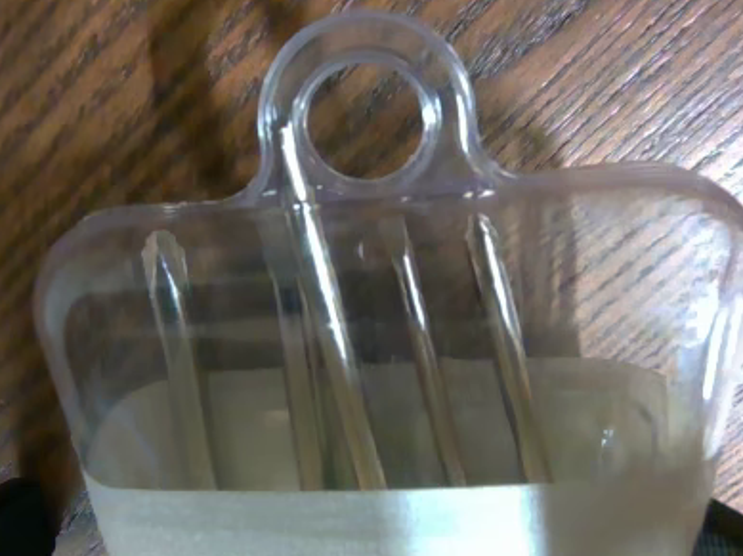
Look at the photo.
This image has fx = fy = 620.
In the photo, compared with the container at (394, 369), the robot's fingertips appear lower.
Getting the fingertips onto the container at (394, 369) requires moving 1 centimetre to the right, 3 centimetres up and 0 centimetres back.
